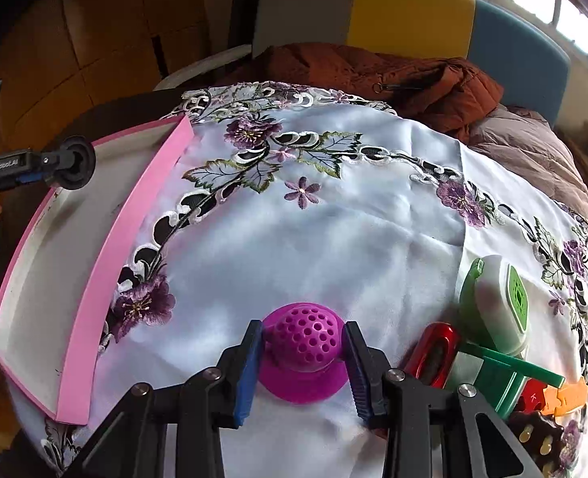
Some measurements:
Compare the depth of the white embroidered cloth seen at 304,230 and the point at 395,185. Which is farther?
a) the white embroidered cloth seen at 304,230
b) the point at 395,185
b

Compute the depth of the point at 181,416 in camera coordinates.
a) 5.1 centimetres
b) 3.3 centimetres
a

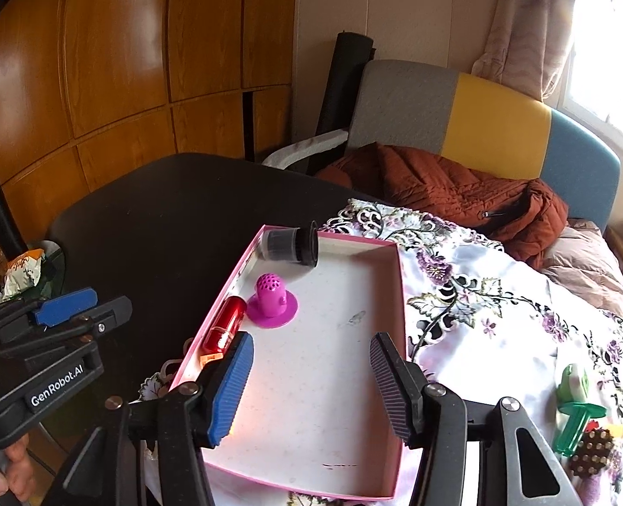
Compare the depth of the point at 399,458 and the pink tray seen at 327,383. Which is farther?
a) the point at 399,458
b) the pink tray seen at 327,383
b

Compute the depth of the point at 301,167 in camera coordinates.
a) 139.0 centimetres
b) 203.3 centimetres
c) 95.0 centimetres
c

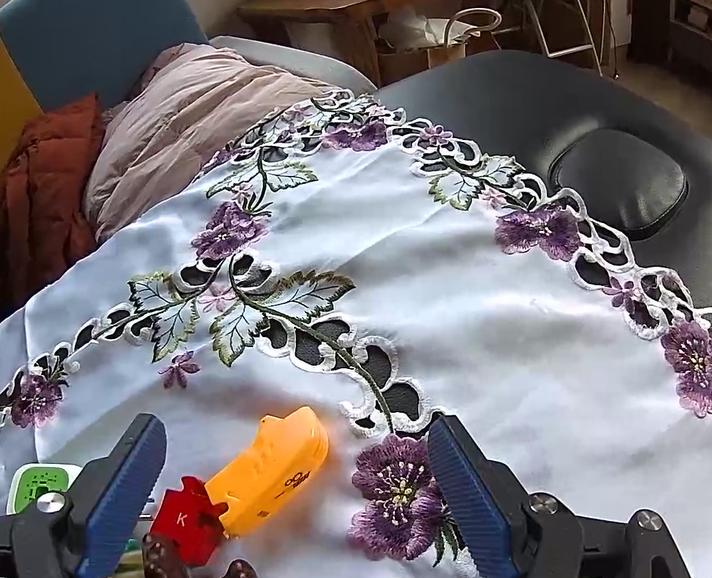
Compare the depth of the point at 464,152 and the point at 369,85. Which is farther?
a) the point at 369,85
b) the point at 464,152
a

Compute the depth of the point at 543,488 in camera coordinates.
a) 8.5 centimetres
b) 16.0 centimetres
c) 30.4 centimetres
b

